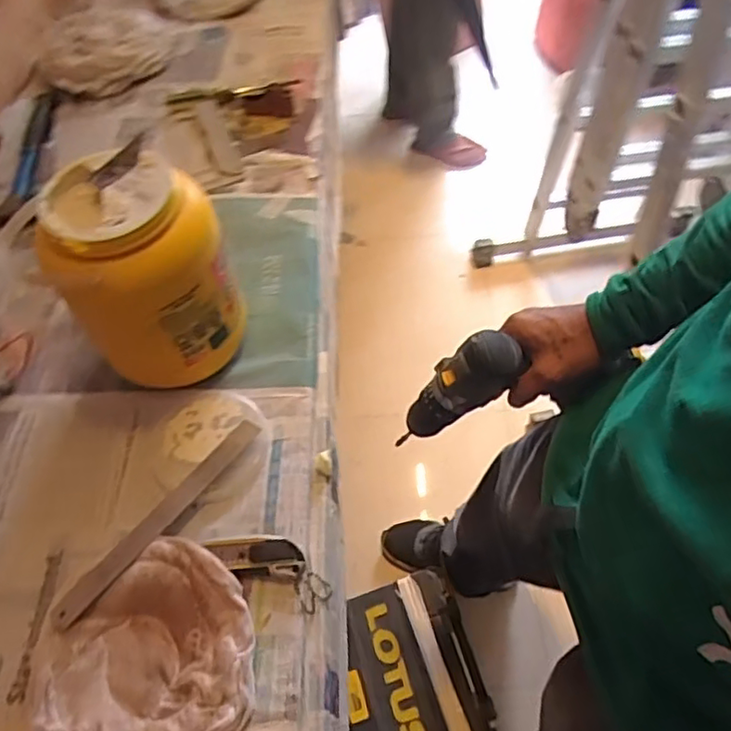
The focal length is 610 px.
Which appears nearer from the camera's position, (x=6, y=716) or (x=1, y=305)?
(x=6, y=716)

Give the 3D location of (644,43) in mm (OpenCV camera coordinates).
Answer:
(418, -483, 917)

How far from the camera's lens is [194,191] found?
565 millimetres

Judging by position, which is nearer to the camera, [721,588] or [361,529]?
[721,588]

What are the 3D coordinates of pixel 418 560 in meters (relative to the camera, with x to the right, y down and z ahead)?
(0.110, 0.402, 1.258)

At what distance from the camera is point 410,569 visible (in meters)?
1.275

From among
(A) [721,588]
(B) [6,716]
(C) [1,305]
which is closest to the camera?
(A) [721,588]

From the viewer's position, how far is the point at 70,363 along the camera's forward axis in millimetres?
675

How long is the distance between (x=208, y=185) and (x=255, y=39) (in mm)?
321

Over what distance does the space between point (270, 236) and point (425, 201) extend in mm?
1120

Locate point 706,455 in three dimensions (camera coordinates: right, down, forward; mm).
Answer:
(172, 46, 309)

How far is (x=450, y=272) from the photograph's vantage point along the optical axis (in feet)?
5.451

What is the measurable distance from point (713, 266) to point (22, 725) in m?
0.656

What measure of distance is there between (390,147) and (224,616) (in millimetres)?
1614

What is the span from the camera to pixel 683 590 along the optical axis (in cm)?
33.2

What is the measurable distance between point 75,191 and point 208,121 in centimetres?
40.4

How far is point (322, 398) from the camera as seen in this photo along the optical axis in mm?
679

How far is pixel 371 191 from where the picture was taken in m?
1.748

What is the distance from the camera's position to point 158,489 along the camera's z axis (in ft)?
1.946

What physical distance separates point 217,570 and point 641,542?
339 mm

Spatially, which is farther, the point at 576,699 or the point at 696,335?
the point at 576,699

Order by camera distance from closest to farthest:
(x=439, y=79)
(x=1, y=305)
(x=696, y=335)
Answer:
(x=696, y=335) → (x=1, y=305) → (x=439, y=79)

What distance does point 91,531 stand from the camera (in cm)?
57.5
